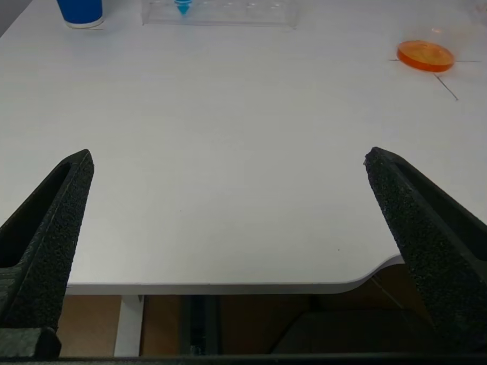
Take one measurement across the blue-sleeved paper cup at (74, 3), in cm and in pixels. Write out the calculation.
Physical size ≈ 6.0 cm
Edge pixels: (58, 3), (101, 3)
Apparent size = 101 - 58 = 43 px
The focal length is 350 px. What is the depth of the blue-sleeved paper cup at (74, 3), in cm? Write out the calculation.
Depth = focal length × physical size / apparent size = 350 × 6.0 / 43 = 48.8 cm
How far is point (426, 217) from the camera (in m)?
0.09
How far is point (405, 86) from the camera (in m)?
0.43
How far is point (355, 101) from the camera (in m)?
0.41
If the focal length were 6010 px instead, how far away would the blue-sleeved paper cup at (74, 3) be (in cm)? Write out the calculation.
Depth = focal length × physical size / apparent size = 6010 × 6.0 / 43 = 838.6 cm
